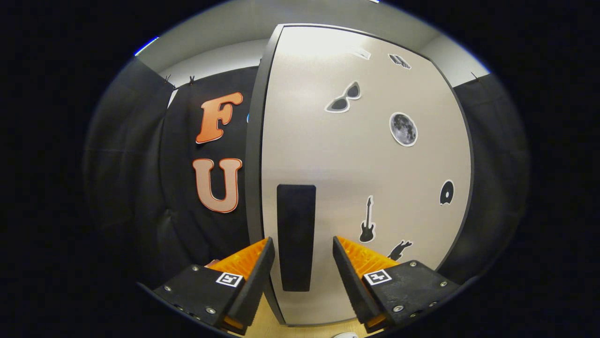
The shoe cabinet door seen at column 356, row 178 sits 134 millimetres from the camera.
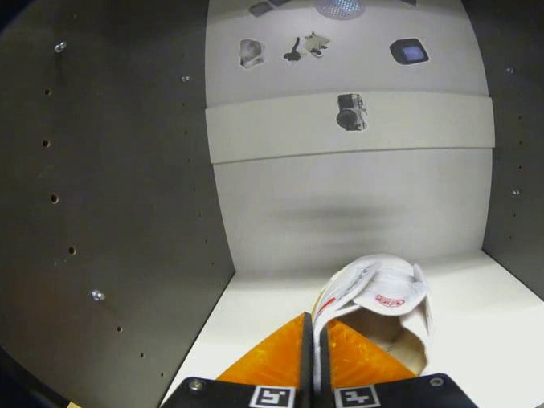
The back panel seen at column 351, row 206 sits 282 millimetres from the camera.
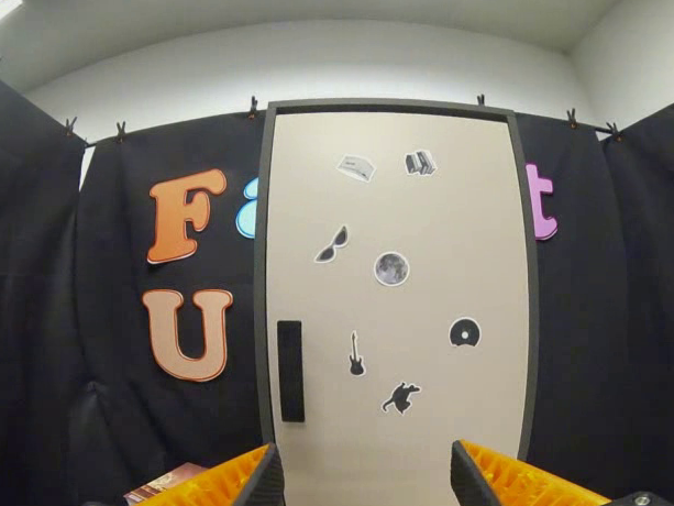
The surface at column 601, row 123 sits 1048 millimetres from the camera.
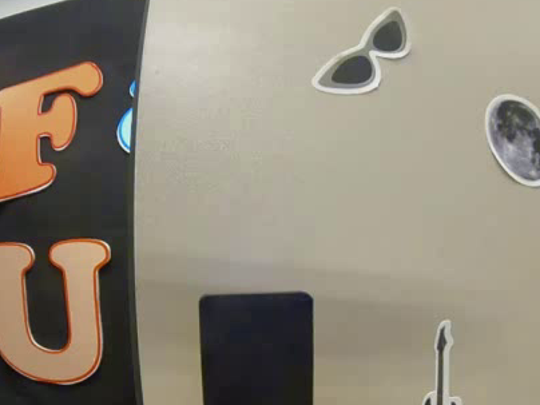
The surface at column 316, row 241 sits 161 millimetres from the camera.
